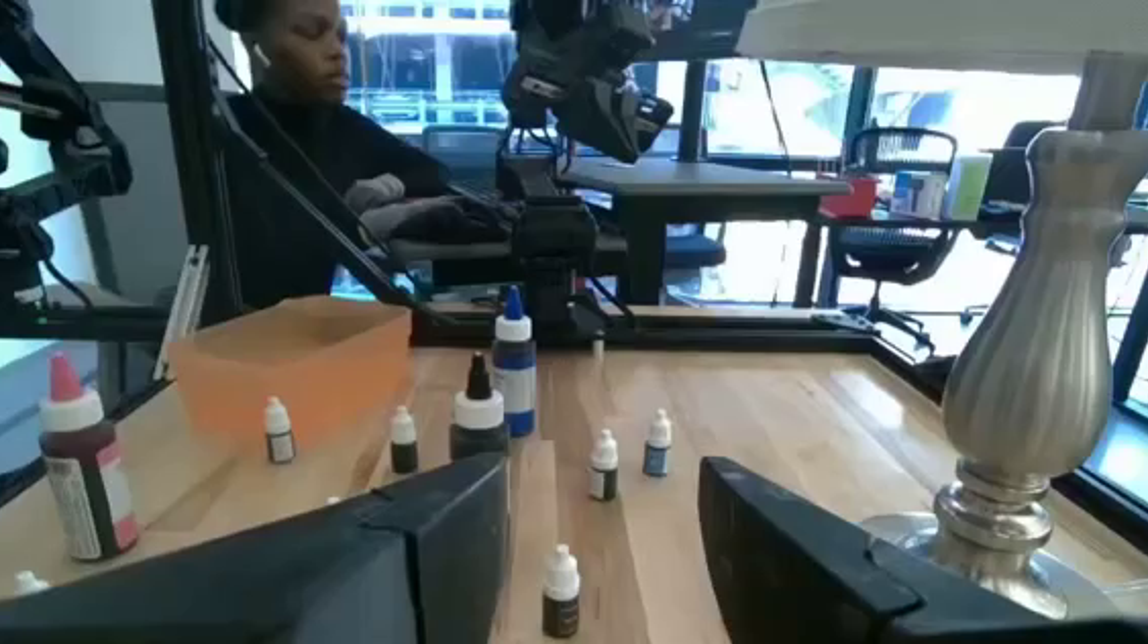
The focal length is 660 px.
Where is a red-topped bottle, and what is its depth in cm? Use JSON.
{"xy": [80, 445], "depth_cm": 34.7}
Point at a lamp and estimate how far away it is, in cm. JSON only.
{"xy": [1028, 396], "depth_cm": 26.6}
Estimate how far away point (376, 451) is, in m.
0.505
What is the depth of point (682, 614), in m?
0.347
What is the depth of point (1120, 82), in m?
0.223
